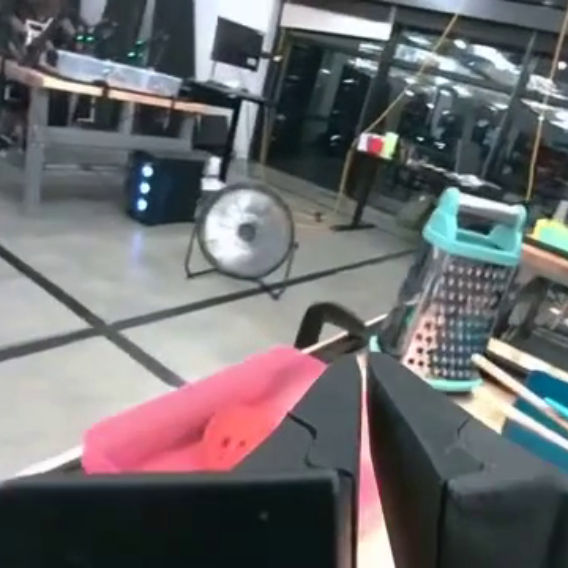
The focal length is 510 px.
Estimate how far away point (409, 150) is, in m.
4.444
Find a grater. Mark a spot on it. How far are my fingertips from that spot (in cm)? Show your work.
Where the fingertips would meet: at (369, 378), depth ≈ 11.0 cm
Grater: at (453, 291), depth ≈ 64.2 cm
Ahead = object depth - fingertip depth = 64.2 - 11.0 = 53.2 cm
Right of the fingertips ≈ 15.5 cm
Down from the fingertips ≈ -1.6 cm
Straight-line distance = √(ahead² + right² + down²) = √(53.2² + 15.5² + (-1.6)²) = 55.4 cm
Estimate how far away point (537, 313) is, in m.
2.984
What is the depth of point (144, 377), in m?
1.945
